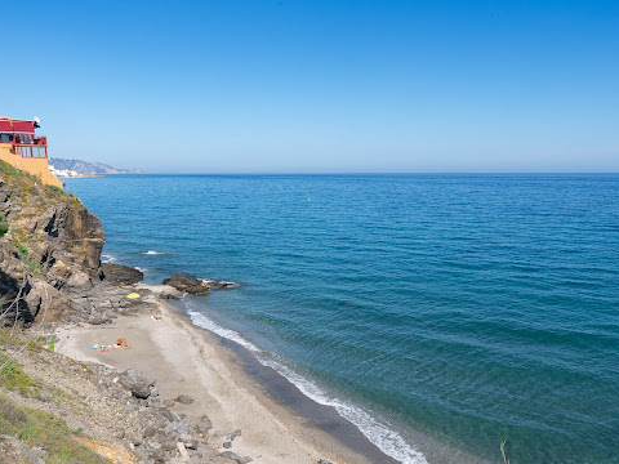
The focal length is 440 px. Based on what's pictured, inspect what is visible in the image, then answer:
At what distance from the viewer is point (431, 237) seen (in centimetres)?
6438

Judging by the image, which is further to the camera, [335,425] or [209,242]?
[209,242]

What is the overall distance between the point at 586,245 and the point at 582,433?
134 ft

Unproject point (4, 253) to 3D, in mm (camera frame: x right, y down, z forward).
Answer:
(-18974, 1344, 29371)

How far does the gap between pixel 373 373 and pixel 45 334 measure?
22379mm

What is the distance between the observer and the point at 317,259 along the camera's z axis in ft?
182

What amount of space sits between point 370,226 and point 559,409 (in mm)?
55724

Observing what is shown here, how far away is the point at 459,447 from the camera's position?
21.4 meters

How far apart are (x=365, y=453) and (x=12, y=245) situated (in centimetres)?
2675

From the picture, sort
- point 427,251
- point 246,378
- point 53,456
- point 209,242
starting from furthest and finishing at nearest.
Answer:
point 209,242
point 427,251
point 246,378
point 53,456

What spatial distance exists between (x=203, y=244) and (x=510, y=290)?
45219 mm

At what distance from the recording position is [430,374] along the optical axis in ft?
90.7

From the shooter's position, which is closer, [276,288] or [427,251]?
[276,288]

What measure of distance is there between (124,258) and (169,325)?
2832 cm

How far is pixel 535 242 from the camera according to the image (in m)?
57.6

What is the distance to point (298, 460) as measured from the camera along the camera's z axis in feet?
68.2

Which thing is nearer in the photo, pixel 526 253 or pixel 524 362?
pixel 524 362

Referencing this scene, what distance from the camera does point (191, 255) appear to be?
202 ft

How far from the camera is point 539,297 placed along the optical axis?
37669 mm

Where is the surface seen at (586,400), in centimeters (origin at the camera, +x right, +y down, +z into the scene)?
(1557, 948, 2376)

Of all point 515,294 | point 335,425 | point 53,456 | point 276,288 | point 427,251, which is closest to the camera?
point 53,456

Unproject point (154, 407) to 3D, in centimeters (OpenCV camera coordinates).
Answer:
(-779, 892, 2314)

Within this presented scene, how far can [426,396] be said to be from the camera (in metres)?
25.4
